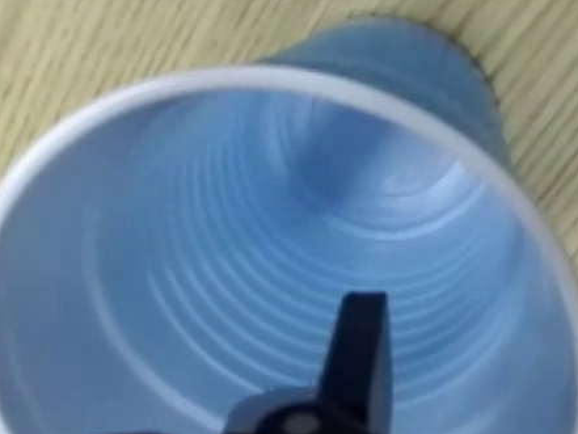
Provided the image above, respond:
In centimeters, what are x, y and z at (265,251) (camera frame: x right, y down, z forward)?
(-0.5, 0.8, 22.2)

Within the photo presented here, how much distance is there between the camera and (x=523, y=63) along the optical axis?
0.778ft

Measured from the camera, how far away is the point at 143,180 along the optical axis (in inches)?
7.25

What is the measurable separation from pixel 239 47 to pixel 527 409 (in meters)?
0.14

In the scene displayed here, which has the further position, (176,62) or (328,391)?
(176,62)

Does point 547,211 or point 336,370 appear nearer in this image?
point 336,370

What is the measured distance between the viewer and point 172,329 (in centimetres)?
18.7

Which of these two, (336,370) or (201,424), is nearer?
(336,370)

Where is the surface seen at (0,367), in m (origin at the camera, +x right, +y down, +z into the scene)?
(-0.042, 0.022, 0.153)

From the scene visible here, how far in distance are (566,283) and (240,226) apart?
0.11 meters

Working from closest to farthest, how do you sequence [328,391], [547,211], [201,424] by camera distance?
[328,391], [201,424], [547,211]

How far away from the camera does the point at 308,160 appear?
0.24 metres

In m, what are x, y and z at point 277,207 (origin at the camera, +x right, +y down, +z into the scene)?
(-0.002, -0.002, 0.236)

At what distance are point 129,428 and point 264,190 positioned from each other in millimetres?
79

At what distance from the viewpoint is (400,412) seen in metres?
0.19

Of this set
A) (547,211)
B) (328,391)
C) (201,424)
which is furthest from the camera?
(547,211)

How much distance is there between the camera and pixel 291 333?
0.21 m

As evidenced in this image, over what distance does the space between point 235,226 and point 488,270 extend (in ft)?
0.19

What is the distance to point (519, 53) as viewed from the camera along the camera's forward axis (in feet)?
0.78

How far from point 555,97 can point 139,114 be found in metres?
0.13

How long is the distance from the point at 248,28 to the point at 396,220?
6.3cm

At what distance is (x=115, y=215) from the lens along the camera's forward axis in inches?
6.91

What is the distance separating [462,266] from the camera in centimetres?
22.1
